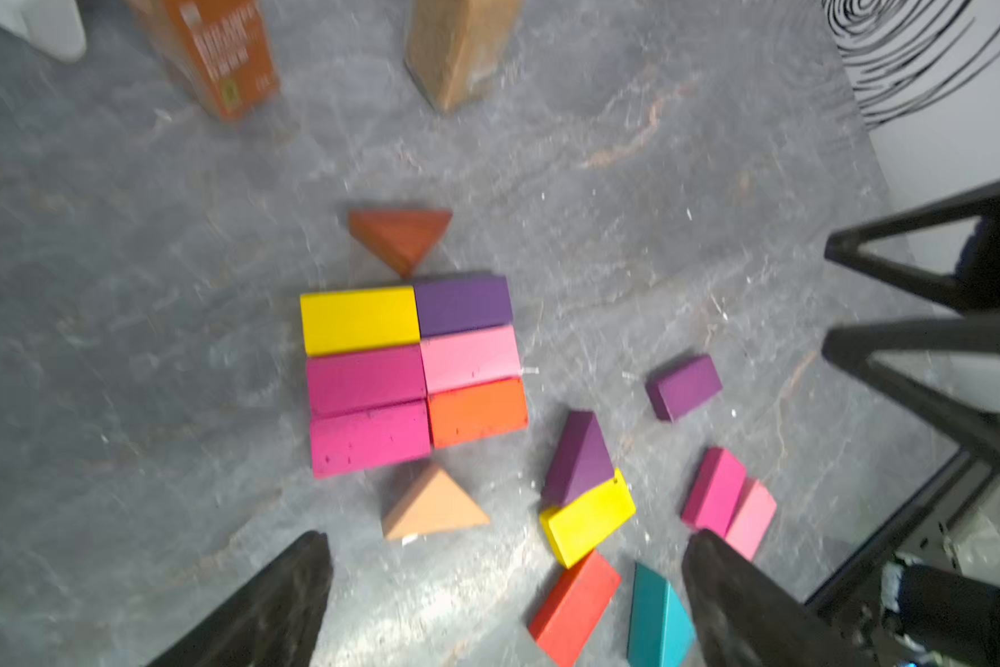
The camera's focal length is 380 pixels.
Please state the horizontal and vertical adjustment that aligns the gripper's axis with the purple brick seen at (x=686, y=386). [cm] To line the gripper up with the purple brick seen at (x=686, y=386) in its own frame, it should move 13.8 centimeters to the right and 7.5 centimeters down.
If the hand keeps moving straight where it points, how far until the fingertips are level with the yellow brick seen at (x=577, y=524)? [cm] Roughly 9.9 centimeters.
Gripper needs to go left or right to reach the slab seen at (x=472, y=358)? My answer: left.
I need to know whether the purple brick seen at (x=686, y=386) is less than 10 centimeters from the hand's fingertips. Nope
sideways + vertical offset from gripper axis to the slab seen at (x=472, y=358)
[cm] In the gripper's own frame, pointing the fingers straight at the slab seen at (x=472, y=358) calls for a shift of 1.9 centimeters to the left and 2.9 centimeters down.
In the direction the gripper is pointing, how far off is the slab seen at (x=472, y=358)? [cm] The slab seen at (x=472, y=358): 13.7 centimeters.
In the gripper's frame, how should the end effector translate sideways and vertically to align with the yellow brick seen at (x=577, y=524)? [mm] Aligning the claw with the yellow brick seen at (x=577, y=524) in the gripper frame takes 46 millimeters to the right and 120 millimeters down.
